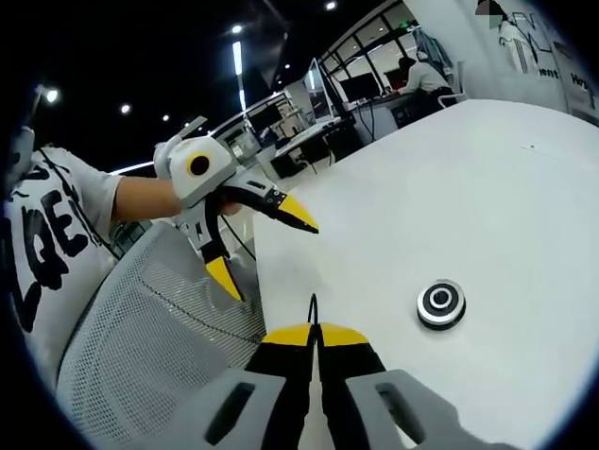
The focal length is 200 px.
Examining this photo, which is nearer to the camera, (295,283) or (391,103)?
(295,283)

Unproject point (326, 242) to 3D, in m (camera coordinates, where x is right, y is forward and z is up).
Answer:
(0.040, 0.297, -0.026)

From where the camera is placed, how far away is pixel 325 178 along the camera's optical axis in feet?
1.73

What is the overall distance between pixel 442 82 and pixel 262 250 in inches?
85.33

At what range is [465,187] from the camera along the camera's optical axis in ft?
0.71

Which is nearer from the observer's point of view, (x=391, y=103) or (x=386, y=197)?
(x=386, y=197)

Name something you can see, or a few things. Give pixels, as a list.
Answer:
- thin black rubber ring (312, 307)

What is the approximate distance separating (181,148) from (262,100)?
524.6cm

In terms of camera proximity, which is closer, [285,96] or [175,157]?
[175,157]

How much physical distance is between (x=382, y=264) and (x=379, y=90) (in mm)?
2787

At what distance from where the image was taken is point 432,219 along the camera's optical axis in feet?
0.70

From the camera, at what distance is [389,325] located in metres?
0.15

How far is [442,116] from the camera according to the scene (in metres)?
0.51

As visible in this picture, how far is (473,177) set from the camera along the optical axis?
22.1 centimetres

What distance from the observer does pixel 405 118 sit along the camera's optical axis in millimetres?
1633

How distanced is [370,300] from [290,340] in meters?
0.13

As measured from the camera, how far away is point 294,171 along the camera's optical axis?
11.897 feet

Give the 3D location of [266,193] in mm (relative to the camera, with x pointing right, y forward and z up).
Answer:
(-36, 216, 35)
